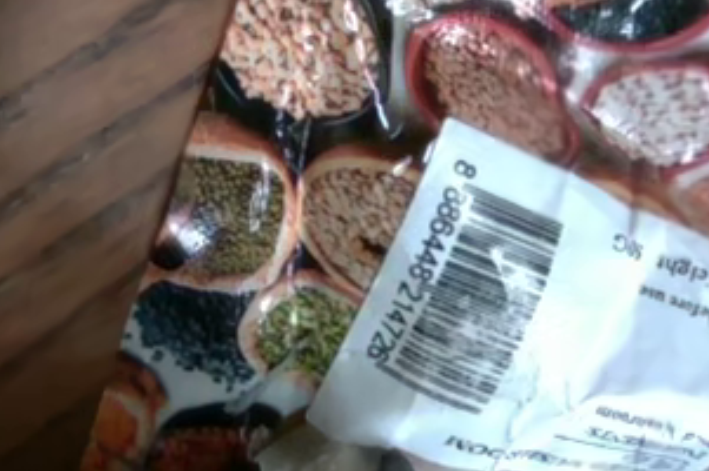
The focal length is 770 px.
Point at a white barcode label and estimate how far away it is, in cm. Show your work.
Pixel: (554, 356)
Opposite edges: (509, 470), (631, 212)
Size in the image = √((631 - 509)² + (470 - 212)²) = 285 px
Real size ≈ 3.7 cm
Distance = focal length × real size / size in the image = 770 × 3.7 / 285 = 10.0 cm
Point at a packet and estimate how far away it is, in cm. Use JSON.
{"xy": [500, 133], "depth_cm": 8.9}
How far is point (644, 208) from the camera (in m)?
0.10
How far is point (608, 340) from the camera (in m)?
0.10
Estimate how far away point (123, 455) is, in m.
0.08
